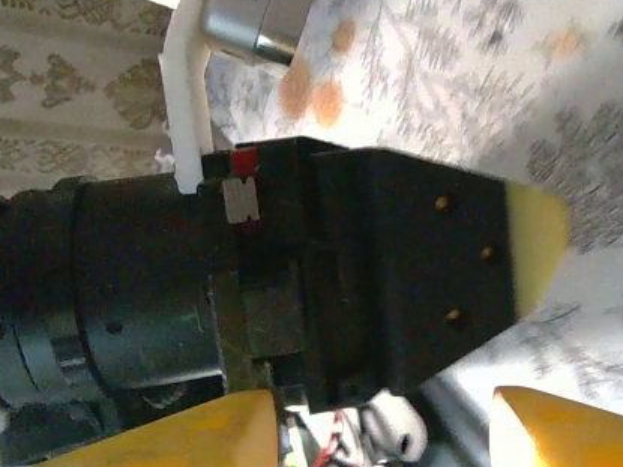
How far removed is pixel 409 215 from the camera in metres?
0.14

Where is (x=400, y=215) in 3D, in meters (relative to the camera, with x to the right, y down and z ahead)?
(0.021, -0.004, 0.135)

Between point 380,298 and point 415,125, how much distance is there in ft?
0.50

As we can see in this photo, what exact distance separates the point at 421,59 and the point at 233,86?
206 mm

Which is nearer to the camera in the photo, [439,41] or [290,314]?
[290,314]

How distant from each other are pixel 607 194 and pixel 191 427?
164mm

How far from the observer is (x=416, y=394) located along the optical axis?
27.0 cm

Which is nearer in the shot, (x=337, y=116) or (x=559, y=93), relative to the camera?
(x=559, y=93)

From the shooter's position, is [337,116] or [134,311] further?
[337,116]

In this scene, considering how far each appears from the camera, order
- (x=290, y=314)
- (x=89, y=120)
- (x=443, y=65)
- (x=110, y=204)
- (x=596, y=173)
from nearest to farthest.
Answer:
(x=290, y=314), (x=110, y=204), (x=596, y=173), (x=443, y=65), (x=89, y=120)

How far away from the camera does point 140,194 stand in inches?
5.96

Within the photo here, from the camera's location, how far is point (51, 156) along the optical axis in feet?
1.79

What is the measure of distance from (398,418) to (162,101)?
397 millimetres

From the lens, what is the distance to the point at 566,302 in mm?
206

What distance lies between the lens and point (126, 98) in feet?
1.78

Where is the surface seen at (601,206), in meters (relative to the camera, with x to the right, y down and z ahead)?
(0.100, -0.009, 0.193)

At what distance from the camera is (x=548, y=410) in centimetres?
7.9

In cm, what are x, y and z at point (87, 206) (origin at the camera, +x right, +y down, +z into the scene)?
(-5.4, -0.7, 15.0)

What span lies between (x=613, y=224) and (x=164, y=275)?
0.14 metres

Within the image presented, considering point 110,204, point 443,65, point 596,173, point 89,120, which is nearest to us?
point 110,204

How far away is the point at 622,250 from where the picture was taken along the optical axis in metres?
0.19

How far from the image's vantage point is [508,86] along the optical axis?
22.5cm
